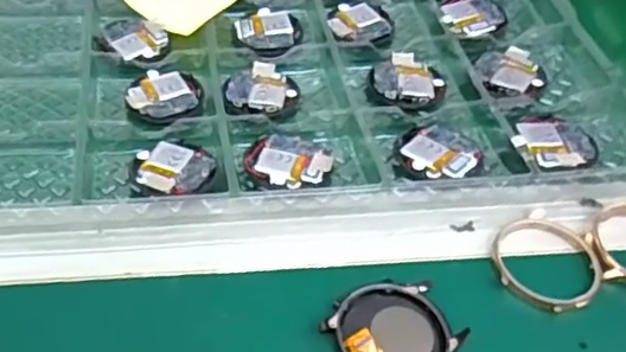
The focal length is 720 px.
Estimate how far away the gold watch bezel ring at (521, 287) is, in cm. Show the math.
Endpoints: (494, 234), (597, 292)
Real span ≈ 5.2 cm
Span in pixels = sqrt((597 - 494)^2 + (292 - 234)^2) = 118 px
Distance = focal length * real span / span in pixels = 720 * 5.2 / 118 = 31.7 cm
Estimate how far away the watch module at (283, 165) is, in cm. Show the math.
Endpoints: (242, 159), (334, 162)
Real span ≈ 4.6 cm
Span in pixels = sqrt((334 - 242)^2 + (162 - 159)^2) = 92 px
Distance = focal length * real span / span in pixels = 720 * 4.6 / 92 = 36.0 cm
